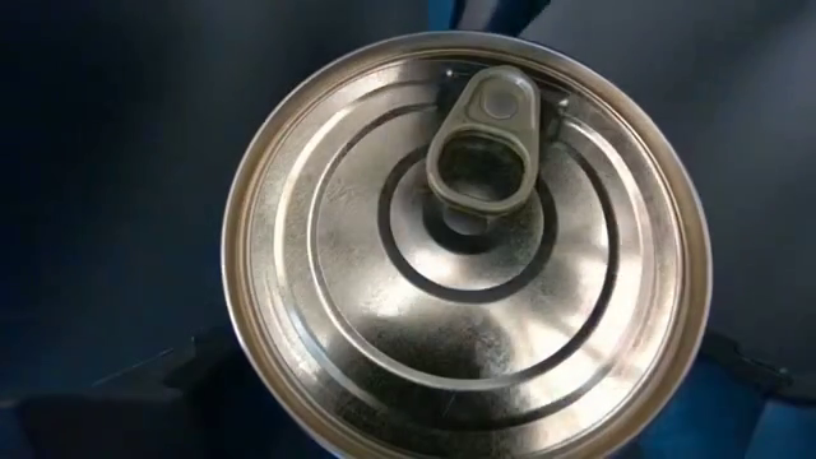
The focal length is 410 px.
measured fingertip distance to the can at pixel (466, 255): 0.033 m.
